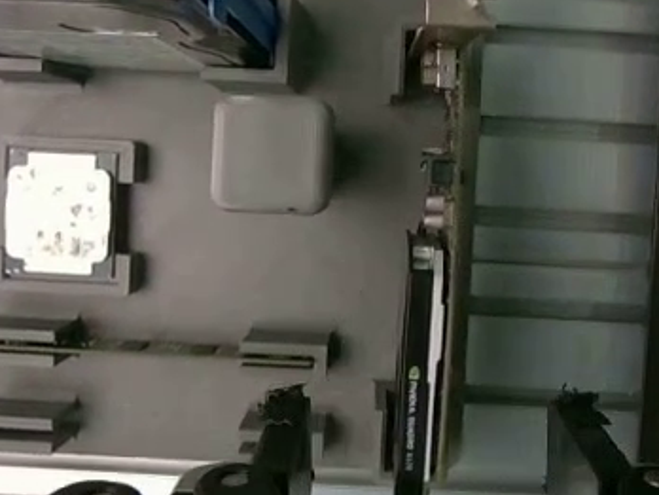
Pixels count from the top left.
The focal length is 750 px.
Tell me the depth offset from pixel (438, 16) to pixel (552, 256). A rough figure will do. Answer: 13 centimeters.
Find the distance between pixel (23, 109) and pixel (580, 283). A rough figure will do. Answer: 25 centimeters.
Give me the direct distance from pixel (438, 16) to pixel (525, 245). A rough figure will do. Answer: 15 centimeters.
